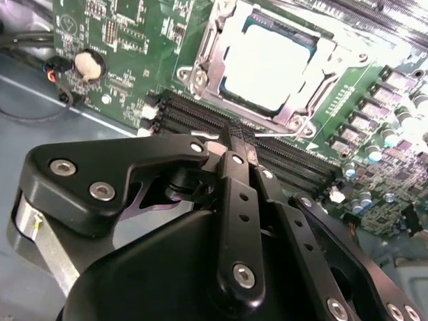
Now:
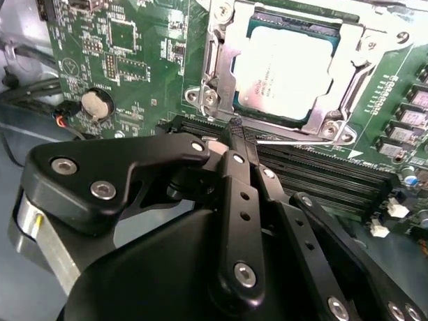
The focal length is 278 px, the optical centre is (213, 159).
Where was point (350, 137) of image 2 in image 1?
[310, 131]
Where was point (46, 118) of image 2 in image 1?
[28, 69]
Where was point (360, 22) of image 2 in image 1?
[334, 39]
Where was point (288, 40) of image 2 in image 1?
[276, 41]
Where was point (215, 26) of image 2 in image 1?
[216, 17]
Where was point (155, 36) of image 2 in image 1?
[159, 13]
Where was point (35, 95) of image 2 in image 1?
[21, 44]
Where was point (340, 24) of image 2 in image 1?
[318, 38]
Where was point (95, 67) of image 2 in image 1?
[94, 29]
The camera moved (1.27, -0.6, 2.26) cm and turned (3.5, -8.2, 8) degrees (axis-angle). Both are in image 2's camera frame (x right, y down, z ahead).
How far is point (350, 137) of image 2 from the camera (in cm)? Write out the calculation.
Match in image 1: (310, 131)
Lens distortion: small
Corrected for the turn = (310, 131) rotated by (-3.5, 8.2, -8) degrees = (352, 130)
Parallax in y = 130 - 137 = -7 px, too small to triangulate
Depth by eye ≈ 15.9 cm
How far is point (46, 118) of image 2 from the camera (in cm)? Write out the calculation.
Match in image 1: (28, 69)
Lens distortion: small
Corrected for the turn = (28, 69) rotated by (-3.5, 8.2, -8) degrees = (74, 115)
Parallax in x = 74 - 46 = 28 px
Pixels from centre = 74 - 213 = -139 px
Depth = (focal length * move right - pixels from centre * move ahead) / parallax = (278 * 1.27 - (-139) * 2.26) / 28 = (353.06 - (-314.14)) / 28 = 667.2 / 28 = 23.8 cm
